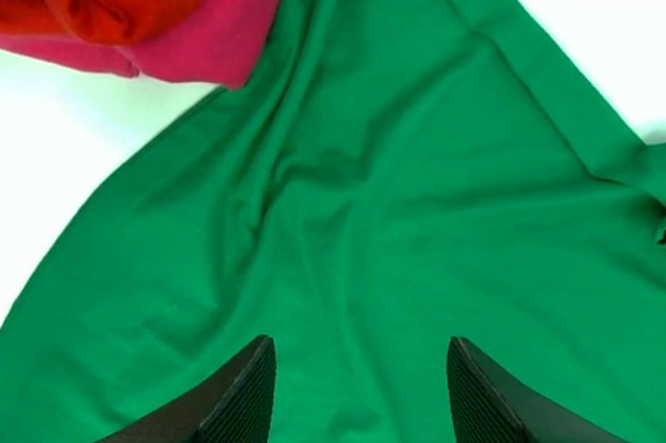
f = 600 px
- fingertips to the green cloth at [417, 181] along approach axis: 197 millimeters.
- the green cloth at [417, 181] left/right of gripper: Right.
